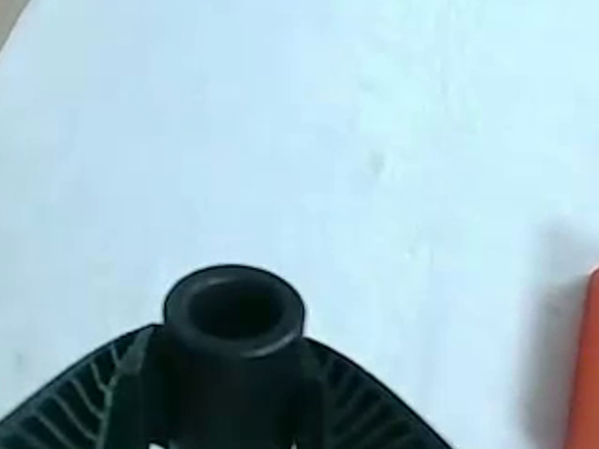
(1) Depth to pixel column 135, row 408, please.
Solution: 12.2 centimeters
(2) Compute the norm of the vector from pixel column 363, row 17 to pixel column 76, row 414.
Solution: 34.1 centimeters
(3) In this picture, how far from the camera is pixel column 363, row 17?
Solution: 42.5 centimeters
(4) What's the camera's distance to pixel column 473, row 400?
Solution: 34.0 centimeters
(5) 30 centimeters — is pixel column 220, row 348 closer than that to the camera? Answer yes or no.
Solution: Yes
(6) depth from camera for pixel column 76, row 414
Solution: 11.6 centimeters
